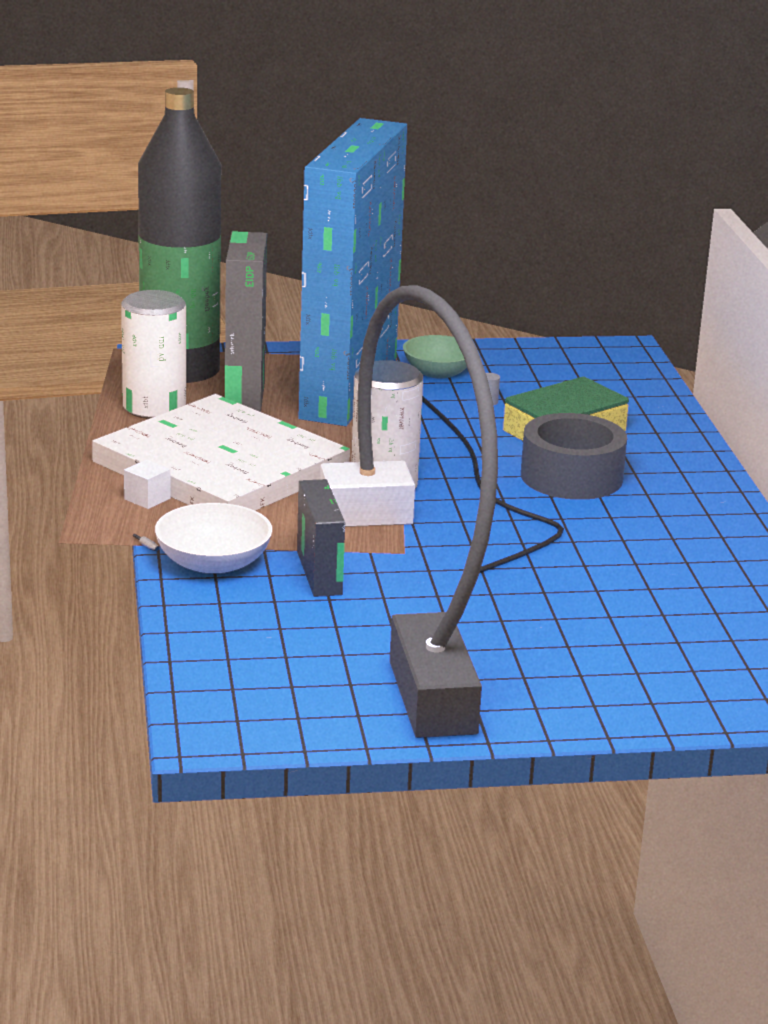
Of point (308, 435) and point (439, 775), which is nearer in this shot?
point (439, 775)

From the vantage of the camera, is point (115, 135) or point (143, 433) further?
point (115, 135)

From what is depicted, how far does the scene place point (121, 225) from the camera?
527.2cm

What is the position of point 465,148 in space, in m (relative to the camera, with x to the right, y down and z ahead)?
(0.182, -0.814, 4.719)

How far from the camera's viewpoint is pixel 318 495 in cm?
188.7

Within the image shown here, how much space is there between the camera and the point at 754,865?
2353mm

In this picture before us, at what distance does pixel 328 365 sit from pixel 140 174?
286mm

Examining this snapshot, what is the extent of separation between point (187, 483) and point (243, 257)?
0.893 ft

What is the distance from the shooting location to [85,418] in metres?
4.288

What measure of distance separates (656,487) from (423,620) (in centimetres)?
45.0

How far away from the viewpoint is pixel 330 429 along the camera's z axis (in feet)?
7.215

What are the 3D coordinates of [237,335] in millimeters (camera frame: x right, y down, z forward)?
(-151, -182, 2178)

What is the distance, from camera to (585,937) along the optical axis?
9.267 feet

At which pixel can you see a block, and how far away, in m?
[147, 484], 2.004 m

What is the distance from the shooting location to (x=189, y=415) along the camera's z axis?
2.157m

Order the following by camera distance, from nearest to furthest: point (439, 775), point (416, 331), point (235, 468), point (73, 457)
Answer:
point (439, 775) → point (235, 468) → point (73, 457) → point (416, 331)

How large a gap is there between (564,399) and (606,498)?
0.163 meters

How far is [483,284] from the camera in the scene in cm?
482.7
